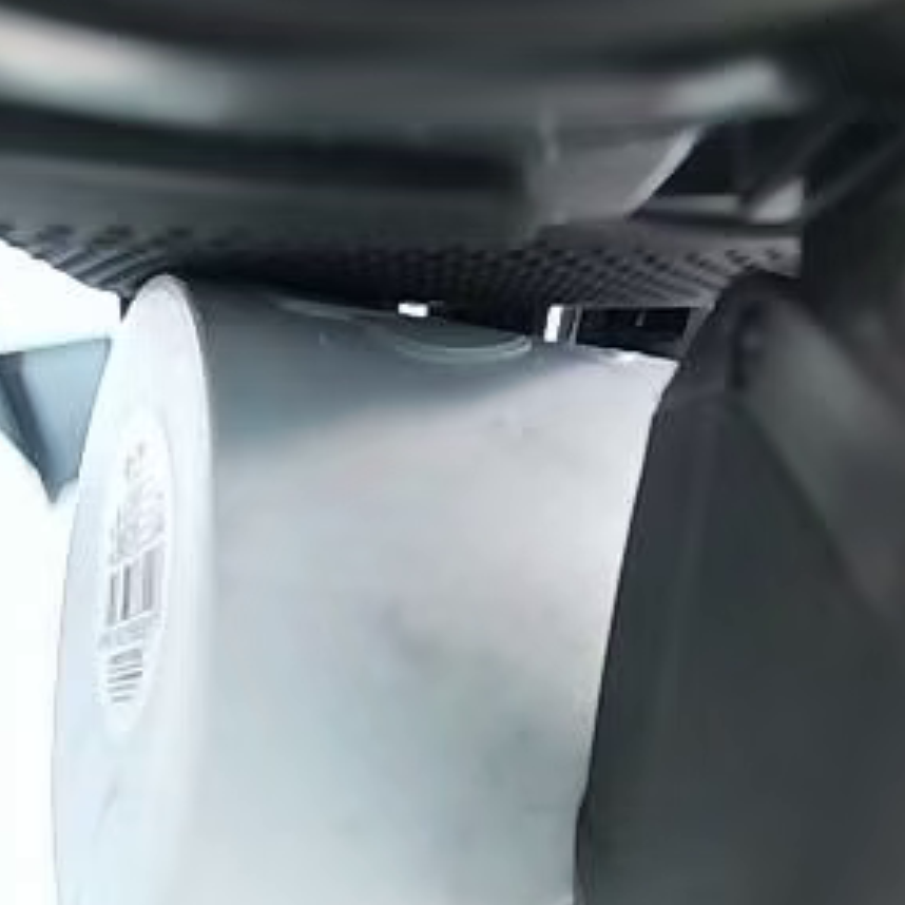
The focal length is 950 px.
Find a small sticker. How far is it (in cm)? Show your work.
Position in the image: (140, 492)
Edge pixels: (127, 723), (142, 423)
Span in the image = √((142 − 127)² + (723 − 423)²) = 300 px
Actual span ≈ 2.8 cm
Distance = focal length × actual span ÷ span in the image = 950 × 2.8 ÷ 300 = 8.9 cm
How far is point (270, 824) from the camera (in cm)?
7.1
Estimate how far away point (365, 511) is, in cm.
7.6
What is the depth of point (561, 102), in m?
0.052
